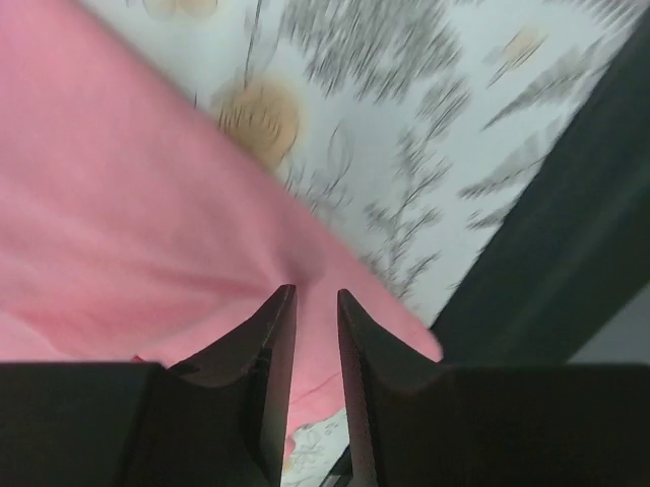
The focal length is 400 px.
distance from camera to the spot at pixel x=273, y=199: 15 cm.
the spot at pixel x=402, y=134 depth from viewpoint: 14 cm.
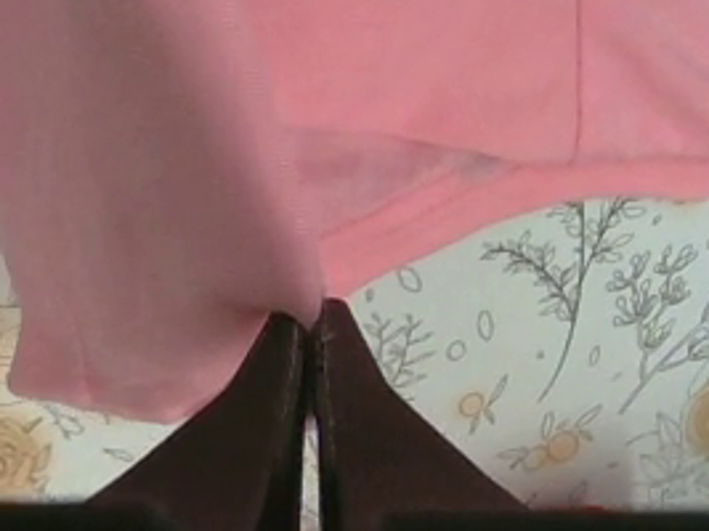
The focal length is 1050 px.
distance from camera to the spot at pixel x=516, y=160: 28 cm.
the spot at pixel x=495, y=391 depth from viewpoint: 32 cm.
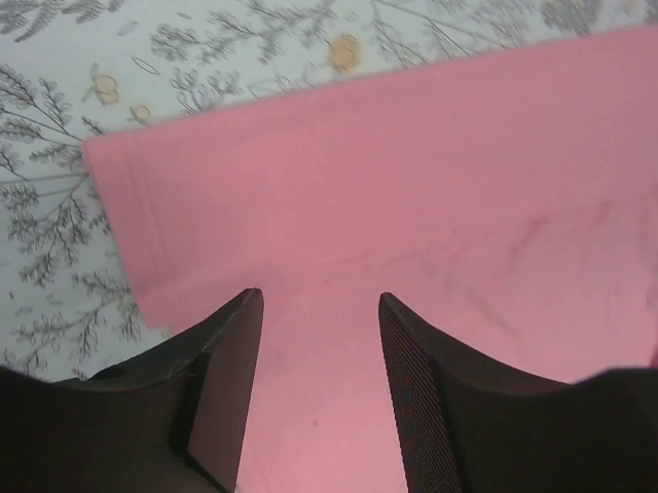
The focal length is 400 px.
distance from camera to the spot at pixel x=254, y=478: 26 cm.
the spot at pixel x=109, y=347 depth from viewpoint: 22 cm.
